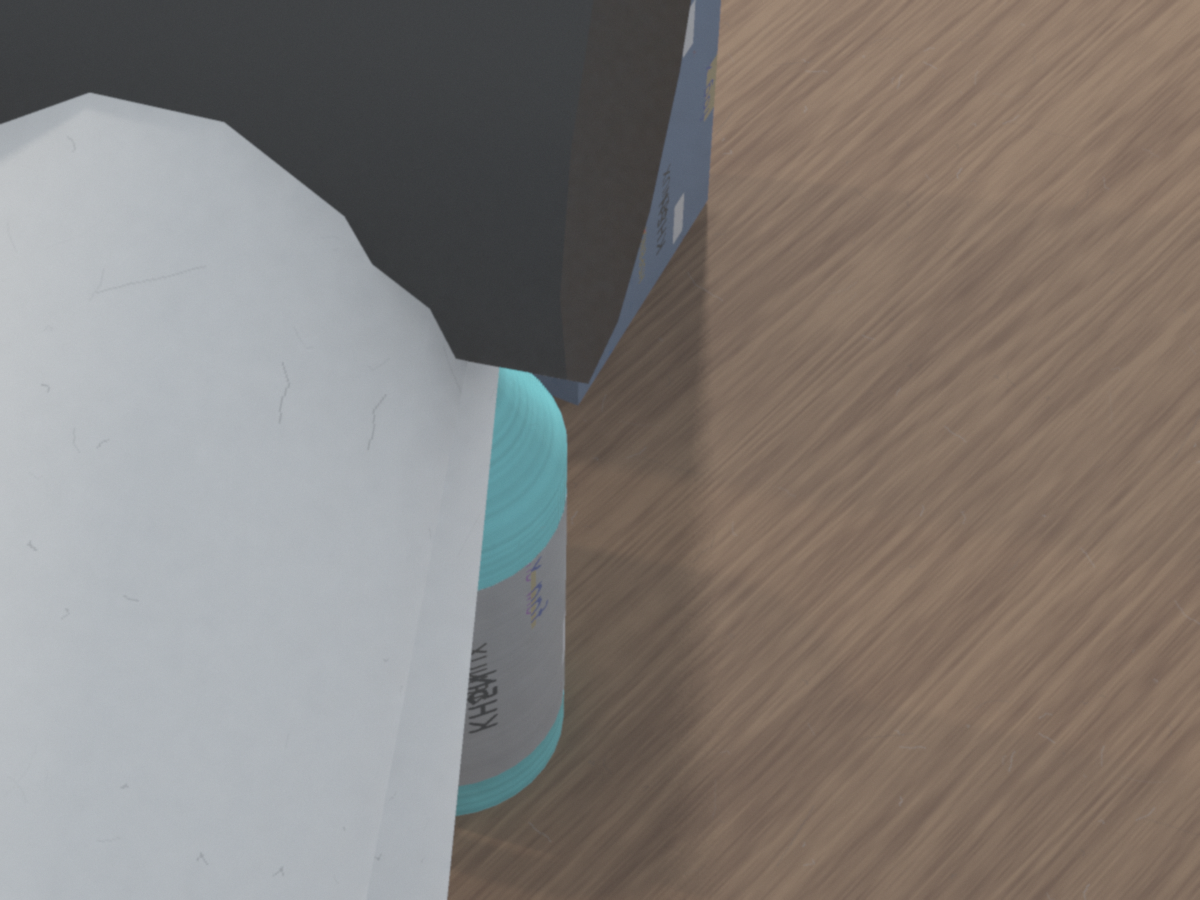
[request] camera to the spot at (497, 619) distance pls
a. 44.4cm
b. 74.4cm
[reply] b
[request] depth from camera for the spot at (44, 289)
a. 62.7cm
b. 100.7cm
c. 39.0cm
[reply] c
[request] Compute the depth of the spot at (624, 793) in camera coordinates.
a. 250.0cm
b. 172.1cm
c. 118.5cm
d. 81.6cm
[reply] d
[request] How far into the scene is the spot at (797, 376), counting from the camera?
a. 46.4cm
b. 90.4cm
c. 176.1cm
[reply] b
